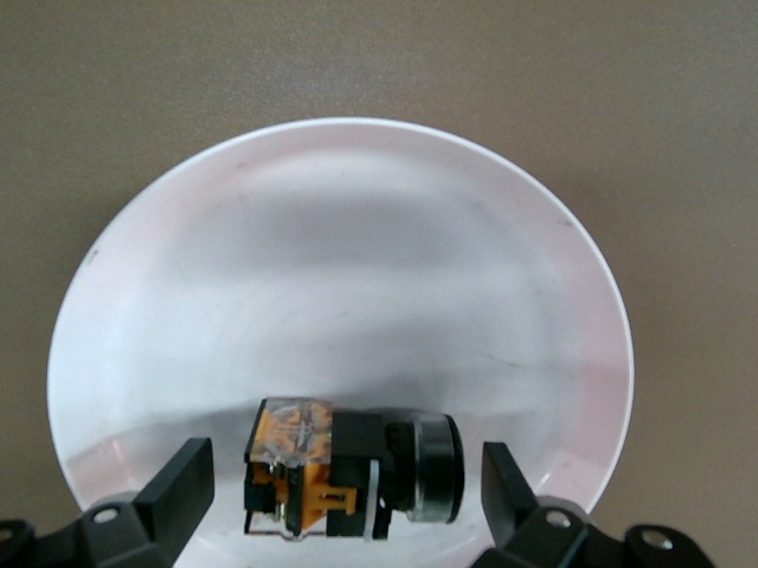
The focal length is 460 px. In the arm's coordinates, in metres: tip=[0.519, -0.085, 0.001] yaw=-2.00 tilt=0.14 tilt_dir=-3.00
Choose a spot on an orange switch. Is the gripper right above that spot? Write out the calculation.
Orange switch: at (344, 471)
Spot straight below the gripper: (351, 452)
Offset right in the picture: about -0.003 m
Offset up in the picture: about 0.012 m, ignoring height (the point only appears below the landing spot because of the viewpoint)
Picture right, in the arm's axes = (cos(yaw), sin(yaw)) = (cos(-2.00), sin(-2.00)) = (-0.416, -0.909)
Picture up, in the arm's axes = (-sin(yaw), cos(yaw)) = (0.909, -0.416)
Move = offset right * picture right + offset up * picture up = -0.003 * (-0.416, -0.909) + 0.012 * (0.909, -0.416) = (0.012, -0.002) m
Target = tip + move = (0.519, -0.085) + (0.012, -0.002) = (0.531, -0.087) m
Length of the move = sqrt(0.012^2 + (-0.002)^2) = 0.012 m
Lined up (within 0.02 m)? 0.012 < 0.02, so yes
